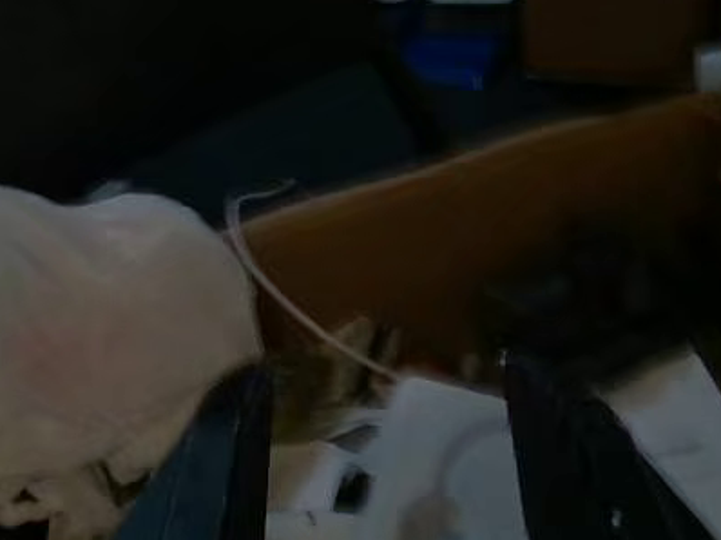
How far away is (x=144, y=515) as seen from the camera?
0.077 metres

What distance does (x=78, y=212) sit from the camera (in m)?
0.329

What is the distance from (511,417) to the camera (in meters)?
0.109

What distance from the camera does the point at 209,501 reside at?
0.076 metres

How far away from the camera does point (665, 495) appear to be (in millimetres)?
80
